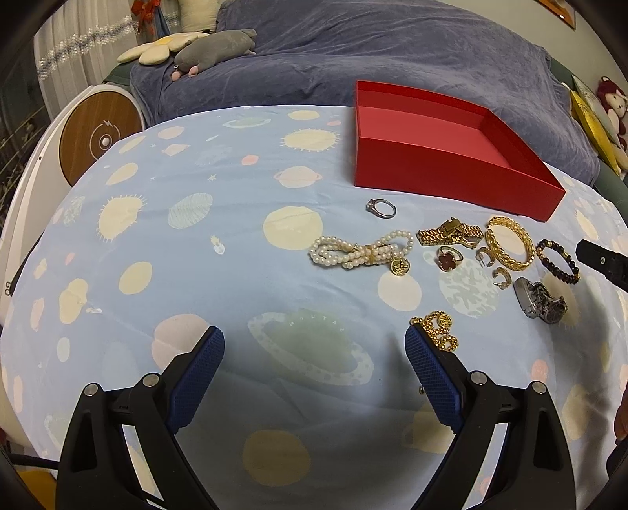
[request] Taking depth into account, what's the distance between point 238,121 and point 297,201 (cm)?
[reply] They're about 22.8 cm apart.
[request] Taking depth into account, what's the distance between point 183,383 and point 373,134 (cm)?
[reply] They're about 31.4 cm apart.
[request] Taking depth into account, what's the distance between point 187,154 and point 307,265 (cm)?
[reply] They're about 24.0 cm apart.
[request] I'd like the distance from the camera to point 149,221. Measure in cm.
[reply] Estimated at 19.1 cm.
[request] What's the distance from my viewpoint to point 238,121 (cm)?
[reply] Roughly 31.4 cm from the viewpoint.
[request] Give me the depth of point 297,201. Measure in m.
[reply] About 0.196 m from the camera.
